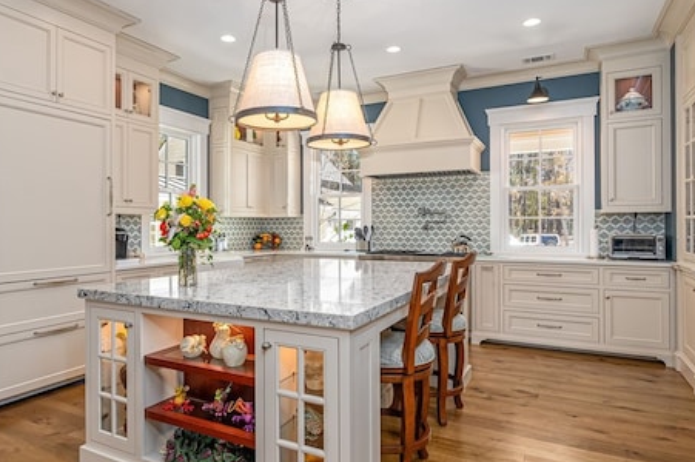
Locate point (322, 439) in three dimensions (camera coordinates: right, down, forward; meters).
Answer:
(-0.10, 0.77, 1.77)

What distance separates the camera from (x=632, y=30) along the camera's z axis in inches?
168

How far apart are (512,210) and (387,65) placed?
81.1 inches

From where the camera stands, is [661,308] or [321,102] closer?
[321,102]

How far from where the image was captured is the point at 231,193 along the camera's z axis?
5.49 m

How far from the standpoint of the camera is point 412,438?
7.26ft

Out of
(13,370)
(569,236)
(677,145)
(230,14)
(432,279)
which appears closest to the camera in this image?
(432,279)

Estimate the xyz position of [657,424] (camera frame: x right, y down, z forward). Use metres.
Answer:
(1.85, 1.17, 3.08)

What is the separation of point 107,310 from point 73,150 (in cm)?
169

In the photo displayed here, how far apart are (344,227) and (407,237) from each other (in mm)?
854

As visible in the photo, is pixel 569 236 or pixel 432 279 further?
pixel 569 236

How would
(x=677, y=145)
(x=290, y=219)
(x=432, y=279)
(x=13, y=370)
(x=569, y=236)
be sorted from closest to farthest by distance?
(x=432, y=279)
(x=13, y=370)
(x=677, y=145)
(x=569, y=236)
(x=290, y=219)

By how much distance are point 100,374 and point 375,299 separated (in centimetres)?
139

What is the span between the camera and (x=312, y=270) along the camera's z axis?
3160 mm

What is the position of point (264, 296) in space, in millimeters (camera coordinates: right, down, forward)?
(-364, 281, 2033)

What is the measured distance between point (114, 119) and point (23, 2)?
977 millimetres

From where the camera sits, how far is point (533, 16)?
3888mm

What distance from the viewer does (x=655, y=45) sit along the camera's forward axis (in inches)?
177

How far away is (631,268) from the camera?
175 inches

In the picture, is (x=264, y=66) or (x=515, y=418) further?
(x=515, y=418)

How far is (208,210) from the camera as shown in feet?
7.62

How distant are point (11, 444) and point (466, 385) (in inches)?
116

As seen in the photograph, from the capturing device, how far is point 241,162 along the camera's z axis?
18.6 feet
